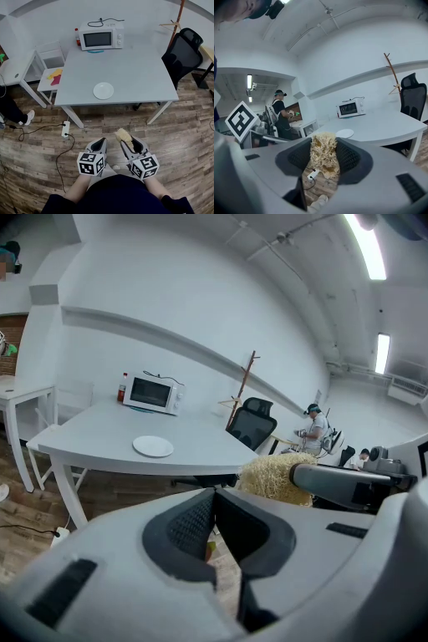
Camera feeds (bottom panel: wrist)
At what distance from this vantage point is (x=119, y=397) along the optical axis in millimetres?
817

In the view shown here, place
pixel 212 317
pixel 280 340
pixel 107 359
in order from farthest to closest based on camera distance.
1. pixel 280 340
2. pixel 212 317
3. pixel 107 359

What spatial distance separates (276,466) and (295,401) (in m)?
2.761

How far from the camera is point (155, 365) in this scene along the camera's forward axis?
1132 millimetres

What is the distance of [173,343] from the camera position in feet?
3.709

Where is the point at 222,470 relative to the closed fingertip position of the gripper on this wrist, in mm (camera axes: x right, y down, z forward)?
(26, 124, 403)

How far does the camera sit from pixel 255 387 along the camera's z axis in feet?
6.023

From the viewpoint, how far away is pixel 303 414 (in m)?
2.822

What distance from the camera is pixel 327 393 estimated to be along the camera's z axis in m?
3.065

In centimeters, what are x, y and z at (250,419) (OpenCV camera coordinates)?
(36.5, -8.0, 123.5)

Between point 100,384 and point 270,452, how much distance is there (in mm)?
2710

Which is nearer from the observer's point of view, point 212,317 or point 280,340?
point 212,317

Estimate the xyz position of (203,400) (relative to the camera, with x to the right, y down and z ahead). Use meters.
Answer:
(-0.129, -0.347, 1.530)

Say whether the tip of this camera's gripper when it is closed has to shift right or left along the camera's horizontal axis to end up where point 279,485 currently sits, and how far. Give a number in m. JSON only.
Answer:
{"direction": "right", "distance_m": 0.060}

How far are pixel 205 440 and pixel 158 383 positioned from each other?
0.527 m

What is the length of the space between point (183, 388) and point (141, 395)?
30.7 cm

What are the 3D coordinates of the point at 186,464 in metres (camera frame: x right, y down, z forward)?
(-0.097, 0.126, 0.421)

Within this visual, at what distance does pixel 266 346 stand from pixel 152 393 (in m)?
1.615

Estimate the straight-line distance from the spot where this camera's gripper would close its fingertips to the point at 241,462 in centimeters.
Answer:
51.5

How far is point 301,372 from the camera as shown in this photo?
208.5 centimetres

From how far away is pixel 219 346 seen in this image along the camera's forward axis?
123.9 centimetres

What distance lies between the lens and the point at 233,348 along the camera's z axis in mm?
1320

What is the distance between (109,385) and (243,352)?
1.504m

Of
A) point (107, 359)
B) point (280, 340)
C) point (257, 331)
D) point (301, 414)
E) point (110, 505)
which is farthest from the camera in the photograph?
point (301, 414)

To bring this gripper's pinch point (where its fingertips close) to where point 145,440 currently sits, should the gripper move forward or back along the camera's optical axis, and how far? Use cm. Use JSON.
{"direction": "forward", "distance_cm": 34.0}

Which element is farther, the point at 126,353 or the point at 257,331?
the point at 257,331

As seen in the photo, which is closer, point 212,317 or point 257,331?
point 212,317
